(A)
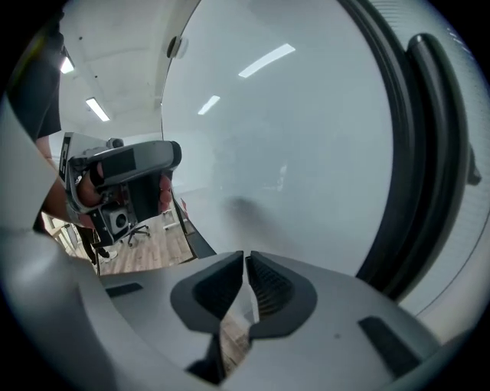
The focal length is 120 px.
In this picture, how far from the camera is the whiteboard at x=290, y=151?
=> 3.7 inches
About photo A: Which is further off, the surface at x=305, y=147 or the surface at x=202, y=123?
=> the surface at x=202, y=123
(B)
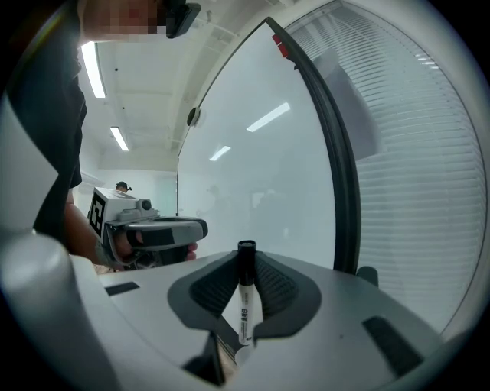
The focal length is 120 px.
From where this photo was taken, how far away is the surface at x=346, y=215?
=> 3.2 inches
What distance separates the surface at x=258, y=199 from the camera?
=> 7.1 inches
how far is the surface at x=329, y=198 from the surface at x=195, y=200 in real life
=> 19.4 inches
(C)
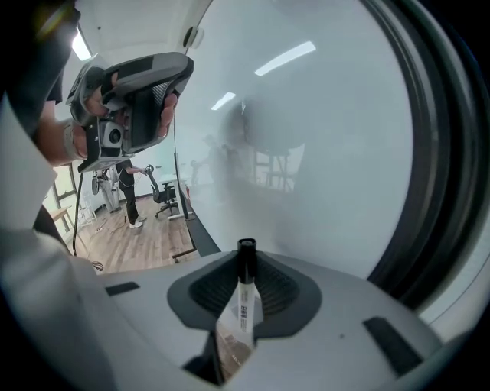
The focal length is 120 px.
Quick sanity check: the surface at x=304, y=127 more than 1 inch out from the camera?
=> yes
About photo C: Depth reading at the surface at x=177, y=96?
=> 4.0 inches
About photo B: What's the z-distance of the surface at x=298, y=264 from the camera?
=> 2.9 inches
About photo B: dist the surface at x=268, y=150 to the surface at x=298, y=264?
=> 5.8 inches
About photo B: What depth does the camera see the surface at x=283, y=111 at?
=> 5.3 inches
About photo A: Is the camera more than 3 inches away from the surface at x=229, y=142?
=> yes
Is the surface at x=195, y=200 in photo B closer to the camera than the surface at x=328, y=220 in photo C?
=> no
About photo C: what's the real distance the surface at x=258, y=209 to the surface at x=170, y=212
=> 106.1 inches
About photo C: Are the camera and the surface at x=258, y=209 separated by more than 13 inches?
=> no
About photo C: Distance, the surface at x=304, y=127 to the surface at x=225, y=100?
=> 5.7 inches
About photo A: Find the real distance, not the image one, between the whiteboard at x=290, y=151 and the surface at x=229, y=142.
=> 3.8 inches
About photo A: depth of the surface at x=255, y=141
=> 4.7 inches
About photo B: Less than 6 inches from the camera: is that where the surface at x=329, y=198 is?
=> yes
